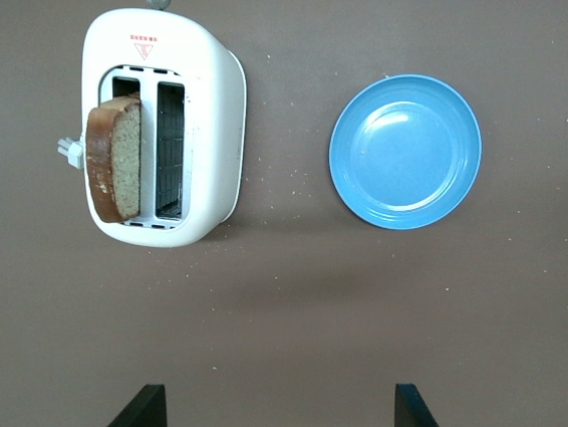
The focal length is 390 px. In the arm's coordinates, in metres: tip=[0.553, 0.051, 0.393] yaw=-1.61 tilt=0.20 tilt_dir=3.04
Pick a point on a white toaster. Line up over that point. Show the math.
White toaster: at (214, 120)
Going straight down, the gripper lands at: (302, 208)
Offset right in the picture ≈ -0.078 m
Offset up in the picture ≈ 0.117 m
Picture right, in the arm's axes = (cos(yaw), sin(yaw)) = (cos(-1.61), sin(-1.61)) = (-0.039, -0.999)
Picture up, in the arm's axes = (-sin(yaw), cos(yaw)) = (0.999, -0.039)
Move = offset right × picture right + offset up × picture up = -0.078 × (-0.039, -0.999) + 0.117 × (0.999, -0.039) = (0.120, 0.073) m
Goal = tip + move = (0.553, 0.051) + (0.120, 0.073) = (0.673, 0.124) m
Length of the move = √(0.120² + 0.073²) = 0.140 m
Already lined up (within 0.02 m)? 0.140 ≥ 0.02, so no
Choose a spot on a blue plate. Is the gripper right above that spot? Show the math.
Blue plate: at (405, 151)
Going straight down, the gripper lands at: (302, 208)
Offset right in the picture ≈ 0.141 m
Offset up in the picture ≈ 0.077 m
Picture right, in the arm's axes = (cos(yaw), sin(yaw)) = (cos(-1.61), sin(-1.61)) = (-0.039, -0.999)
Picture up, in the arm's axes = (-sin(yaw), cos(yaw)) = (0.999, -0.039)
Move = offset right × picture right + offset up × picture up = 0.141 × (-0.039, -0.999) + 0.077 × (0.999, -0.039) = (0.071, -0.144) m
Goal = tip + move = (0.553, 0.051) + (0.071, -0.144) = (0.624, -0.093) m
Length of the move = √(0.071² + (-0.144)²) = 0.161 m
Lined up (within 0.02 m)? 0.161 ≥ 0.02, so no
